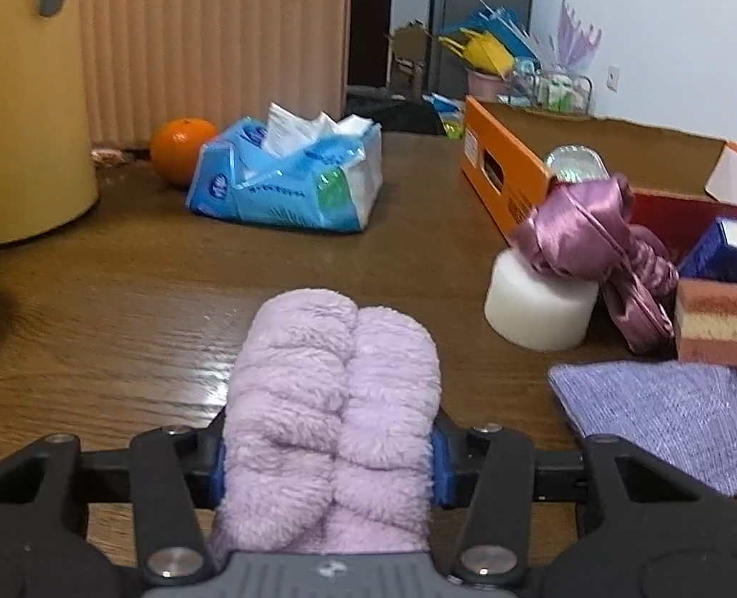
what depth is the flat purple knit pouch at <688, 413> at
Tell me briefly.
It's about 179mm away.
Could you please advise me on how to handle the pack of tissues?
Grip it gently by its sides so that the soft pack isn't crushed.
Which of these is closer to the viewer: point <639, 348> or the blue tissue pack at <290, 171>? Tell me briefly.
It looks like point <639, 348> is nearer.
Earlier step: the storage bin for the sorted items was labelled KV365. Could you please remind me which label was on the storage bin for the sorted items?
It was KV365.
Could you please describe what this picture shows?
A black gripper holds a fluffy pale purple item over a brown wooden table with household objects on it, including an orange fruit, a blue pack of tissues, an orange box and a shiny pink piece of fabric.
